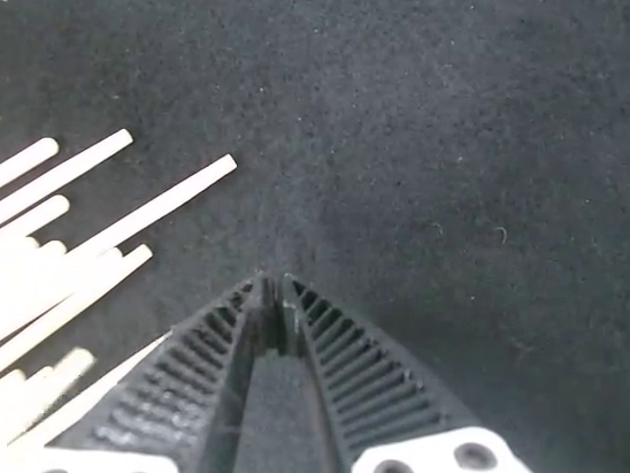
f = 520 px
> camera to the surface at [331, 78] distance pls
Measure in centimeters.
roughly 15.8 cm
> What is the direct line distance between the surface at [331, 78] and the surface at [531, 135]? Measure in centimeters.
roughly 6.1 cm
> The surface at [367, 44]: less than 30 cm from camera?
yes
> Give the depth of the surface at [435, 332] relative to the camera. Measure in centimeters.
roughly 14.8 cm
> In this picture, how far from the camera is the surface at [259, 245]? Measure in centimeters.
roughly 15.5 cm
